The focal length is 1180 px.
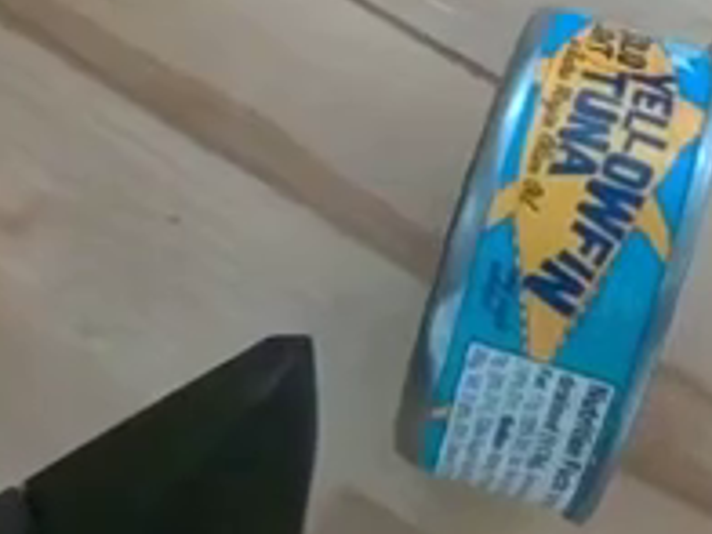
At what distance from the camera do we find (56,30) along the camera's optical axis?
0.866 ft

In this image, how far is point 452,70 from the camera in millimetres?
255

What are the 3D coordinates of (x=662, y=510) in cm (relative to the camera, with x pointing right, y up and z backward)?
(6.4, -5.1, -24.3)

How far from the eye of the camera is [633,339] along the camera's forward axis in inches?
6.48

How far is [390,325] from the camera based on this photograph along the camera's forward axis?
252 millimetres

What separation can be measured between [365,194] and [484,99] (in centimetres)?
3.3

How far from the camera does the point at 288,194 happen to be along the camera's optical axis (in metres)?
0.256

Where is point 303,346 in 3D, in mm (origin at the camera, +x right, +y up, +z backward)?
(-4, -7, -107)

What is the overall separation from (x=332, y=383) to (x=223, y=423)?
165mm

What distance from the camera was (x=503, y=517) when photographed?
24.6 centimetres

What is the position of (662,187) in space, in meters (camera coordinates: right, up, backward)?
(0.044, 0.011, -0.165)

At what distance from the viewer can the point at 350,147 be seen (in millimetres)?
256

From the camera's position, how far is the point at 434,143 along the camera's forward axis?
25.4cm

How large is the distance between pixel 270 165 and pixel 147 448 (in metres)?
0.176

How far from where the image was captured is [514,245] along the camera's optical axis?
0.167 metres

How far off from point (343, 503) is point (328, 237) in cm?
5.5
